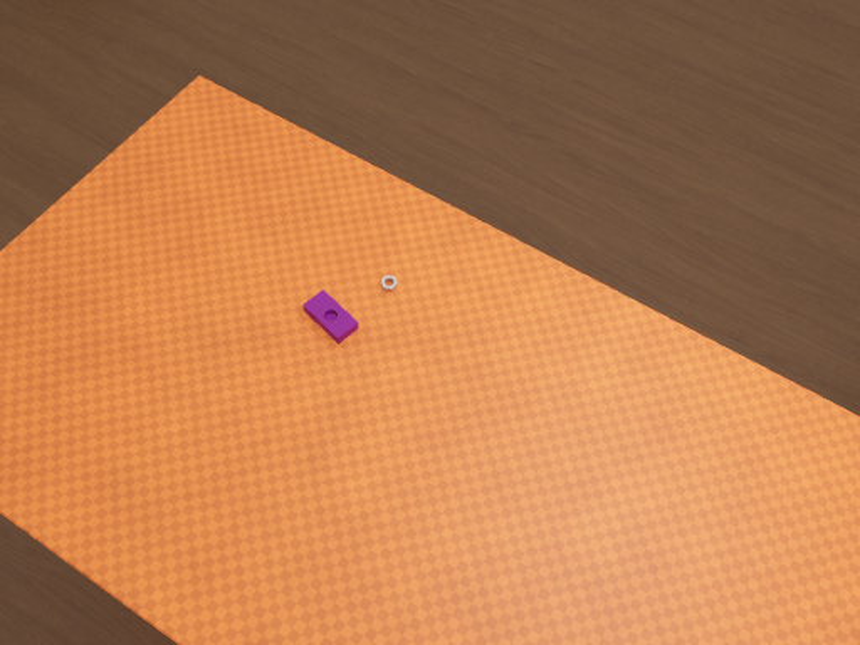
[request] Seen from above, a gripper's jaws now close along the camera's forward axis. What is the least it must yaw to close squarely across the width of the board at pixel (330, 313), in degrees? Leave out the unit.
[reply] 46
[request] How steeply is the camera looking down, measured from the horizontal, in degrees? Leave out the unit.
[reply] 59
